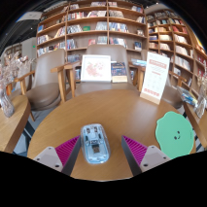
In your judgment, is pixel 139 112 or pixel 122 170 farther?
pixel 139 112

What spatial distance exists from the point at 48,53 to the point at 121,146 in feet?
3.87

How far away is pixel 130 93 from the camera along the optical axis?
409 millimetres

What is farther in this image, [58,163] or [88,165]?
[88,165]

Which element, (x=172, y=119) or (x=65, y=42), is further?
(x=65, y=42)

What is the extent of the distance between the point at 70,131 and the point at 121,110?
0.609 ft

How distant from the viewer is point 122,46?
0.80m

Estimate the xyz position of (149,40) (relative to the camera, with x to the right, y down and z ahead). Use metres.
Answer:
(1.802, -2.482, 2.216)

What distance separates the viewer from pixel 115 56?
0.82m

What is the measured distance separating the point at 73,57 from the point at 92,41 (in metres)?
0.59

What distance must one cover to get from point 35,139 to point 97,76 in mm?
749

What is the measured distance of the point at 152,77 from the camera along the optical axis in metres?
0.32

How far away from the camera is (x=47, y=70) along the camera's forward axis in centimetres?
80.2

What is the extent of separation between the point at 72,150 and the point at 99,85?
0.65m

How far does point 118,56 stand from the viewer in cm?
82.1

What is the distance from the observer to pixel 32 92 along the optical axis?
640 mm

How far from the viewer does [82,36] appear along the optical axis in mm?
1439

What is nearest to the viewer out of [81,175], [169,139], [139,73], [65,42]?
[81,175]

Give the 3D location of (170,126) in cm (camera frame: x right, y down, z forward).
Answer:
(24.1, 8.2, 22.2)

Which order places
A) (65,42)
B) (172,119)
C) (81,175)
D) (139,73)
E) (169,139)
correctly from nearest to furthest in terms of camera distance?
1. (81,175)
2. (169,139)
3. (172,119)
4. (139,73)
5. (65,42)

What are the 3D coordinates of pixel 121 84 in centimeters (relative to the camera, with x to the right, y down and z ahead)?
(16.2, -18.0, 76.3)

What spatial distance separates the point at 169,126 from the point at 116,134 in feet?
0.66

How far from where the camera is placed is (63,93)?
702 millimetres
